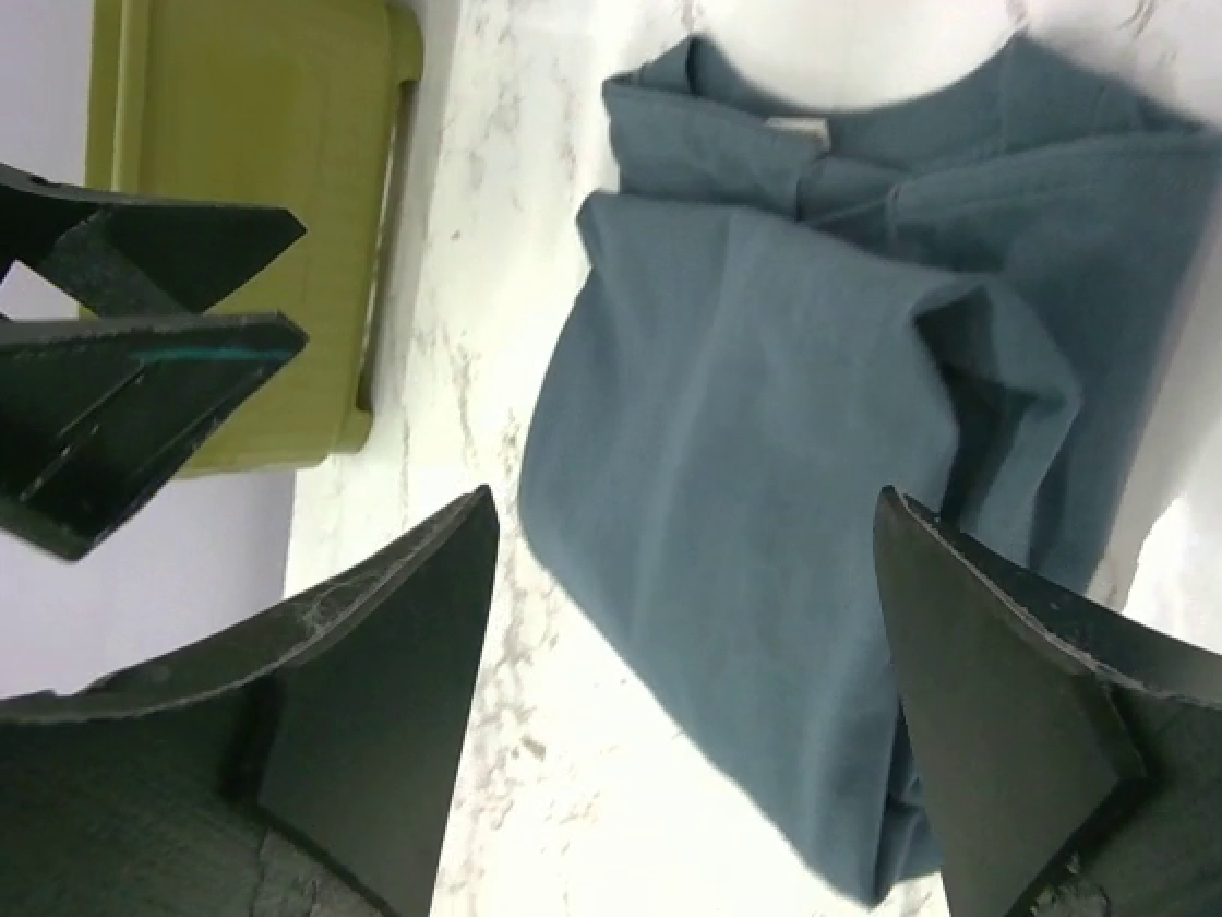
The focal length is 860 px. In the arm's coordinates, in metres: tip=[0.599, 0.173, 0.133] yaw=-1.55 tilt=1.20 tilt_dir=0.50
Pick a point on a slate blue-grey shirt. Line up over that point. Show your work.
Slate blue-grey shirt: pixel (919, 293)
Going straight down, the gripper lands at: (1025, 504)
Offset right in the picture ≈ 0.013 m, after correcting for the viewing angle (in raw pixels, the point is left of the landing spot)
Offset up in the picture ≈ 0.046 m
Picture right, in the arm's axes = (cos(yaw), sin(yaw)) = (cos(-1.55), sin(-1.55)) = (0.021, -1.000)
Picture up, in the arm's axes = (-sin(yaw), cos(yaw)) = (1.000, 0.021)
Move = offset right × picture right + offset up × picture up = 0.013 × (0.021, -1.000) + 0.046 × (1.000, 0.021) = (0.046, -0.012) m
New position = tip + move = (0.599, 0.173) + (0.046, -0.012) = (0.645, 0.161) m
Length of the move = √(0.046² + (-0.012)²) = 0.048 m
Lined up before the move (within 0.02 m)? 0.048 ≥ 0.02, so no
